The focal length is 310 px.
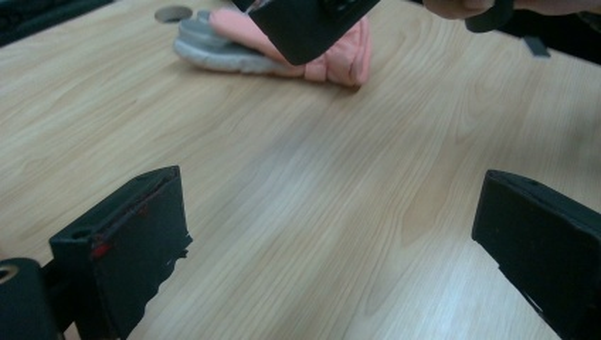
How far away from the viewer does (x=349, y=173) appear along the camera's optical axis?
264 millimetres

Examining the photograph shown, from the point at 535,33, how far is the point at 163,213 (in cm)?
52.7

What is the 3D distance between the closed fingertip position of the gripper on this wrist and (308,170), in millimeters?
150

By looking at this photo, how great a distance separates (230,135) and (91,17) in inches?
11.46

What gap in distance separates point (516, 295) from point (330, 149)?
17.4cm

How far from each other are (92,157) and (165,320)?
0.517 ft

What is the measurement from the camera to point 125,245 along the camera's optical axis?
0.209 ft

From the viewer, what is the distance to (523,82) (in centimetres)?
35.3

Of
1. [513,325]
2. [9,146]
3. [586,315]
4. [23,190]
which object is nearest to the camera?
[586,315]

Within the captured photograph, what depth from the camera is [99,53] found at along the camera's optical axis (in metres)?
0.35

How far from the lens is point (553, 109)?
327 millimetres

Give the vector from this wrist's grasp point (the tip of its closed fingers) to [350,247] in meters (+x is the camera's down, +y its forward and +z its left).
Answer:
(0.048, 0.110, -0.027)

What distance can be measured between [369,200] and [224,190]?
0.383 feet

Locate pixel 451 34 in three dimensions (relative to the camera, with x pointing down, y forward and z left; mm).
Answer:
(-183, 411, -203)

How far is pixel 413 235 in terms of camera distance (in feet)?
0.76

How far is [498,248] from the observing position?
0.08 metres

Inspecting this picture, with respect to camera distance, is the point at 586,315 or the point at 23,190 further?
the point at 23,190

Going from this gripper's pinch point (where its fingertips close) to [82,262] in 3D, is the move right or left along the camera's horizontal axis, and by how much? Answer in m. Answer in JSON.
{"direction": "left", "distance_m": 0.049}

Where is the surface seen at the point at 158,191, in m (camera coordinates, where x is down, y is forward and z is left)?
(0.005, 0.075, 0.035)

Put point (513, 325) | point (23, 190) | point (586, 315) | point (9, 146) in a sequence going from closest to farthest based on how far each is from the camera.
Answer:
point (586, 315)
point (513, 325)
point (23, 190)
point (9, 146)

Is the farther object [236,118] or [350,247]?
[236,118]

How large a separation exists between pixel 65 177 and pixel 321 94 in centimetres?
24.2

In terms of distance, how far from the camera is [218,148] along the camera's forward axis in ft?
0.90

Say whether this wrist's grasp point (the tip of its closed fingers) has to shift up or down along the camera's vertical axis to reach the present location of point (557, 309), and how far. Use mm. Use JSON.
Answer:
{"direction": "down", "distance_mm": 23}

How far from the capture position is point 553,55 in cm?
39.0

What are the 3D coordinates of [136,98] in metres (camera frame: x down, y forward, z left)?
(-0.073, 0.309, 0.165)

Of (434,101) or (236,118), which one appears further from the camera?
(434,101)
